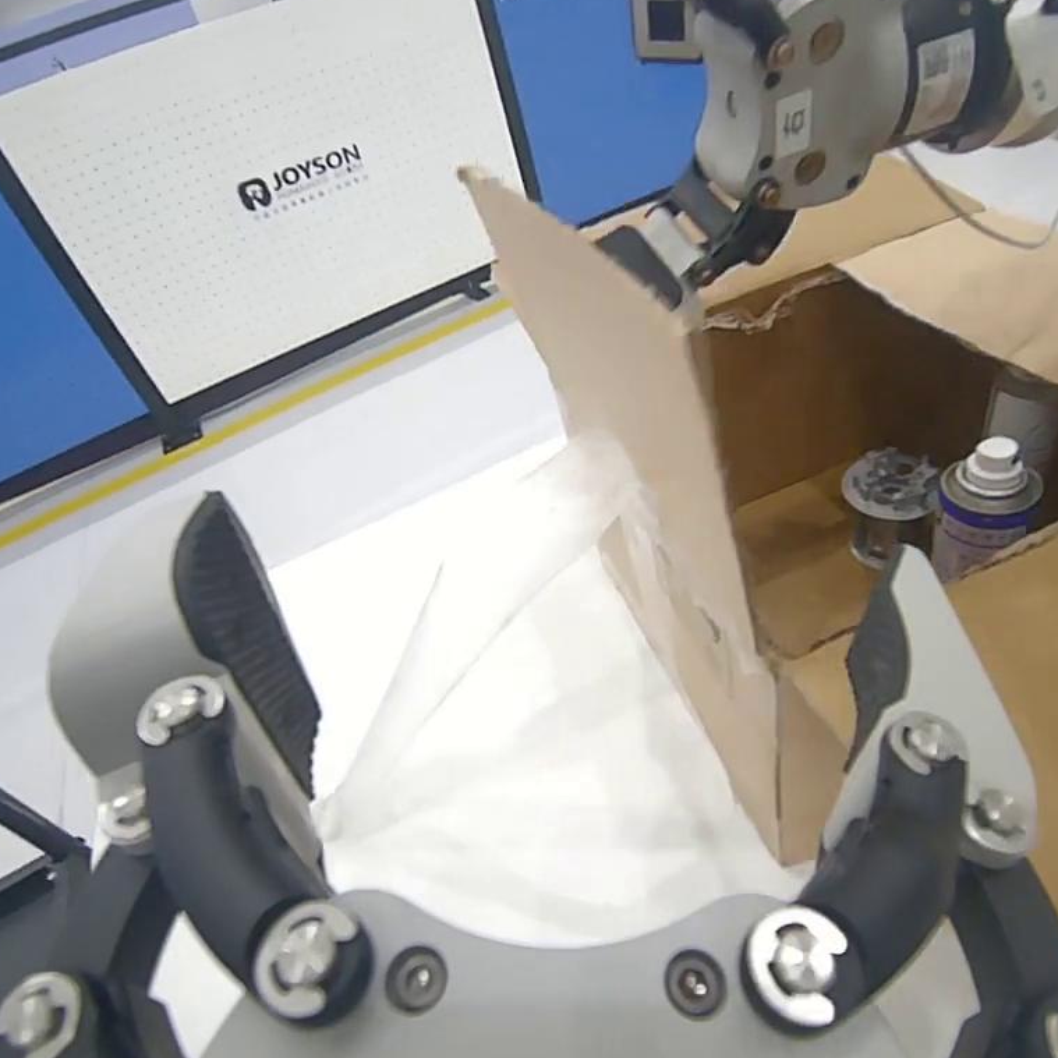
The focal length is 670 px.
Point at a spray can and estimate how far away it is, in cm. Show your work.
Pixel: (990, 496)
Edge pixels: (936, 529), (1030, 471)
Size in the image = √((1030 - 936)² + (529 - 471)²) = 110 px
Actual size ≈ 5.0 cm
Depth = focal length × actual size / size in the image = 670 × 5.0 / 110 = 30.5 cm
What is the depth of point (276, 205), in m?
2.064
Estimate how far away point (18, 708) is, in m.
1.406
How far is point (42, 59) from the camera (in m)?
1.623
